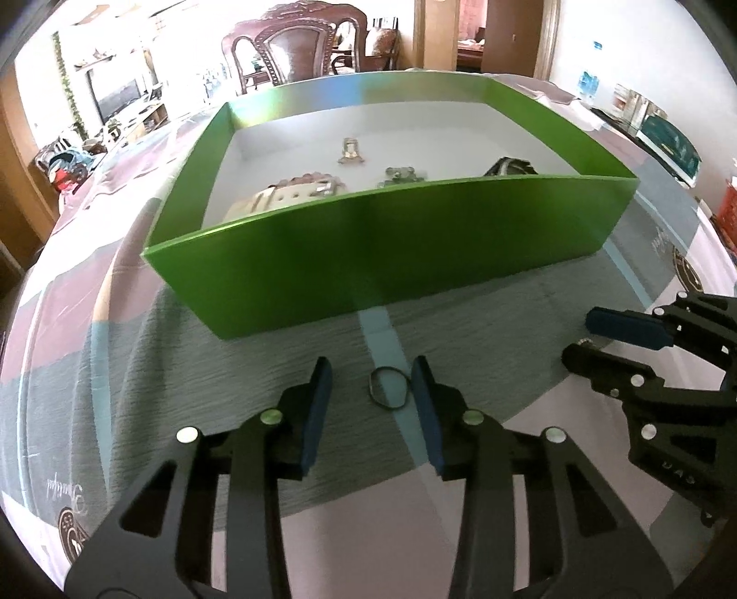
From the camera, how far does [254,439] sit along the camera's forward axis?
0.066 m

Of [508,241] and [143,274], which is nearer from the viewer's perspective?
[508,241]

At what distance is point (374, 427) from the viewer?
4.48 inches

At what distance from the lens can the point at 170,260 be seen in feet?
0.283

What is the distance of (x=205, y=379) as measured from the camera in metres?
0.125

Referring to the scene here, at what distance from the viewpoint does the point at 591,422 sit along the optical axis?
4.03 inches

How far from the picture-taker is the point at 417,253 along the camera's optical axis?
118 mm

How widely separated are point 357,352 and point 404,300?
3.8 centimetres

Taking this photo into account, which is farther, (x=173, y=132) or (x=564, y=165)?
(x=173, y=132)

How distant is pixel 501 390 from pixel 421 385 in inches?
1.87

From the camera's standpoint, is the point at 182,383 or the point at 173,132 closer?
the point at 182,383

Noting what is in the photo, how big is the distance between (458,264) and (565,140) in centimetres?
16.6

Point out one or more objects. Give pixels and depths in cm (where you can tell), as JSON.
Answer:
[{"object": "bottle", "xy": [589, 83]}, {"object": "thin dark ring", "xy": [389, 388]}, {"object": "green box", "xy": [369, 240], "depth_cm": 10.5}]

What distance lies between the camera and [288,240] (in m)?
0.096

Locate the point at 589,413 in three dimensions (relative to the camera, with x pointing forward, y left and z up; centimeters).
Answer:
(10.6, -11.7, -6.4)

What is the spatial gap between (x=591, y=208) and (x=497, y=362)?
10.5 cm

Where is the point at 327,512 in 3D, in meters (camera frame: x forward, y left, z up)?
(0.091, 0.017, -0.091)

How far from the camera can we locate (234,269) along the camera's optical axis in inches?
3.93
